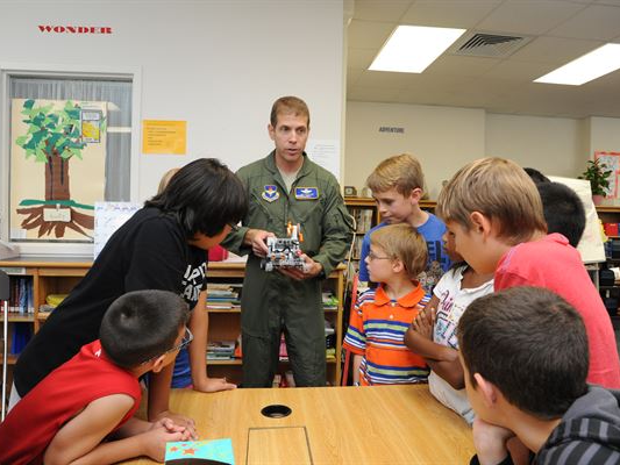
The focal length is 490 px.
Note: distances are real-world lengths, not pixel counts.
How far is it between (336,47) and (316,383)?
233 centimetres

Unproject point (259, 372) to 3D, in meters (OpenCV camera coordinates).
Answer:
(-0.23, 0.64, 2.23)

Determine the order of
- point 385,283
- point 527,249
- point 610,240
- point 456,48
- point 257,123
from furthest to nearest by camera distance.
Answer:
point 610,240, point 456,48, point 257,123, point 385,283, point 527,249

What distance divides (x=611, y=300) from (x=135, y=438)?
289 inches

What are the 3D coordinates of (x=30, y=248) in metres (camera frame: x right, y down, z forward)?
(-1.96, 0.11, 3.46)

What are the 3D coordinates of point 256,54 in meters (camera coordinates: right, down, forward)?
(-0.38, -1.26, 3.43)

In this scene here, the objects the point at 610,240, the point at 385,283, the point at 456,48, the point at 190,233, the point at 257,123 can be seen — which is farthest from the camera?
the point at 610,240

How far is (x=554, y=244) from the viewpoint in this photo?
3.34ft

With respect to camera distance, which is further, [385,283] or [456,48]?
[456,48]

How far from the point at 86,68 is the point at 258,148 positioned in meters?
1.29

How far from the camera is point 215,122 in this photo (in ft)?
11.3

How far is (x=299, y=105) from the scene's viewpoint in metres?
2.32

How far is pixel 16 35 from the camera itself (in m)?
3.33

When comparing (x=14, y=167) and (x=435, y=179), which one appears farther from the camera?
(x=435, y=179)

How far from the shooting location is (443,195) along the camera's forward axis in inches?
50.5

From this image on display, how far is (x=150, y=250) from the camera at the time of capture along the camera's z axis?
1.27 meters

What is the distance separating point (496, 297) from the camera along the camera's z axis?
0.85 meters

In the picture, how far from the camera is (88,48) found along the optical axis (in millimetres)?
3378

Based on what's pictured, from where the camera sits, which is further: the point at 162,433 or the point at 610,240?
the point at 610,240

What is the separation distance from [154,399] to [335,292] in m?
2.14

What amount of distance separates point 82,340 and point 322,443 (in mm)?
714

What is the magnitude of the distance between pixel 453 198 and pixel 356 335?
0.84m

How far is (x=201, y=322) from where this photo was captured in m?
1.66
